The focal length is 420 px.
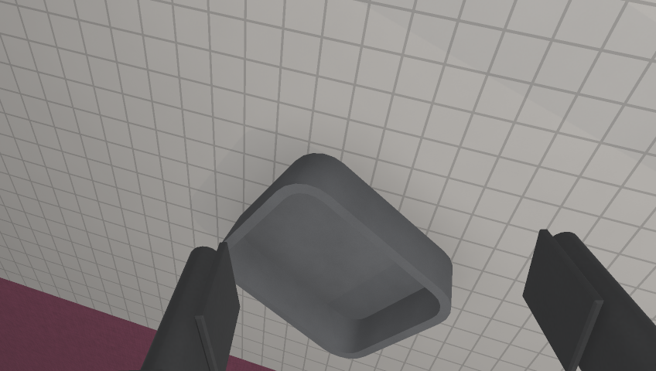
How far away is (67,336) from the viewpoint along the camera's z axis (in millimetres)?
2163

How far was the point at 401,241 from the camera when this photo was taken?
0.831ft

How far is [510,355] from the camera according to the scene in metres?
0.321

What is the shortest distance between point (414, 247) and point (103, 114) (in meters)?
0.230

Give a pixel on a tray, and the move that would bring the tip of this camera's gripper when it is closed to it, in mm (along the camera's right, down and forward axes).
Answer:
[339,261], offset (-7, 33, 192)

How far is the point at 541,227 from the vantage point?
0.249m

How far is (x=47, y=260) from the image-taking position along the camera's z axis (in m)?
0.421

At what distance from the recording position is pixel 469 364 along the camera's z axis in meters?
0.339

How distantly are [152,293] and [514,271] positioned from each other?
325 millimetres

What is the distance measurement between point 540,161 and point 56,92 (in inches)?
12.41

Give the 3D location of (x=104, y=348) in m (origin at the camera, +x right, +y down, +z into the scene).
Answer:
(-1.142, 0.837, 2.130)

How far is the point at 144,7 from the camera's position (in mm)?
235

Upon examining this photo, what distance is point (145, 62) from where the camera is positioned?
0.256 m

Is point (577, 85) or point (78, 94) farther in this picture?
point (78, 94)

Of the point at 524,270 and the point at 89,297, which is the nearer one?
the point at 524,270

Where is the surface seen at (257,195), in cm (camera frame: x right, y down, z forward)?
(-5.0, 0.7, 29.5)

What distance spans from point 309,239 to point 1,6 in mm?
247

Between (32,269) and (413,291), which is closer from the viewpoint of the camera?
(413,291)
